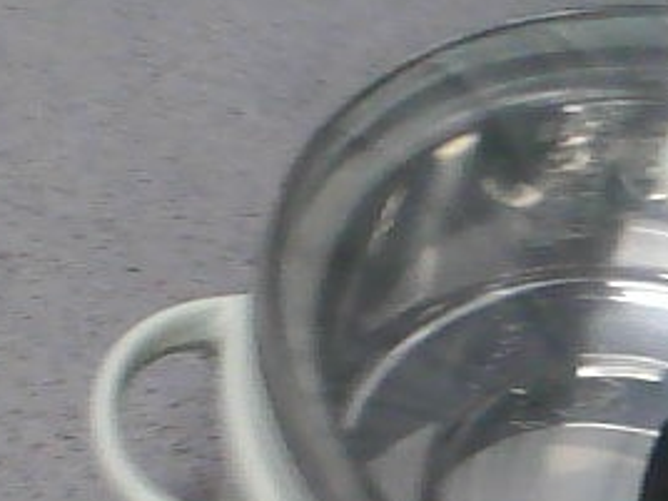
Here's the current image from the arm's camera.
The point at x=277, y=205 is at a depth of 0.300 meters.
The distance from the point at x=225, y=405 to the point at x=360, y=290 is 0.060 meters.
The camera is separated from the point at x=629, y=103 by 0.378 meters.
Along the camera's viewing axis, the point at x=21, y=210 is 0.510 meters out.
